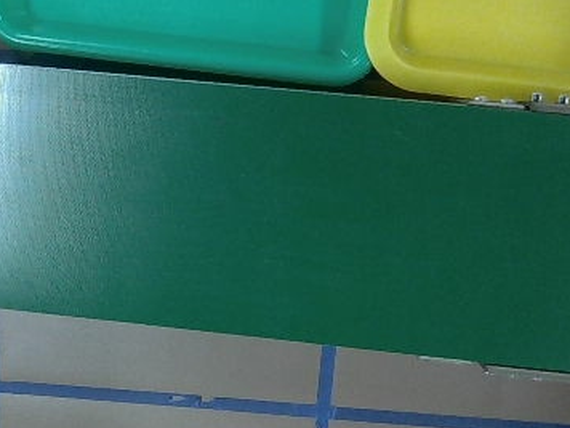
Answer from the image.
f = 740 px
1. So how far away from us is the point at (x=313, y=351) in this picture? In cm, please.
around 53.0 centimeters
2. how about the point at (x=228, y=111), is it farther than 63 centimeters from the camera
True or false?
false
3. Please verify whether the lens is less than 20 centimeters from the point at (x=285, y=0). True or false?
false
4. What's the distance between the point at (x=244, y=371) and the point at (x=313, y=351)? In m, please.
around 0.051 meters
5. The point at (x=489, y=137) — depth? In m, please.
around 0.433 meters
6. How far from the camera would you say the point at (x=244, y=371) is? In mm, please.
around 532 millimeters
